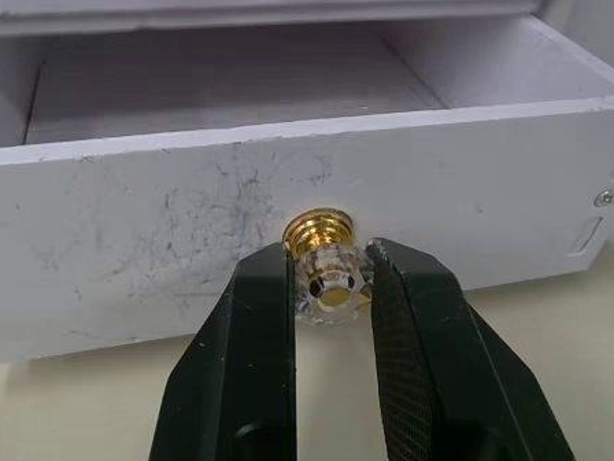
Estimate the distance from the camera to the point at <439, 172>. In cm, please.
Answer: 10.0 centimeters.
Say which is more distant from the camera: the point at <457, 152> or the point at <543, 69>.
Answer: The point at <543, 69>.
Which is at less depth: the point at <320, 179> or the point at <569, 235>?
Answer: The point at <320, 179>.
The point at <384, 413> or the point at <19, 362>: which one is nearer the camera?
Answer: The point at <384, 413>.
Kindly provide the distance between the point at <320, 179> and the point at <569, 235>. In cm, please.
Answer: 6.5 centimeters.
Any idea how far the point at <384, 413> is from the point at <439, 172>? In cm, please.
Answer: 4.4 centimeters.
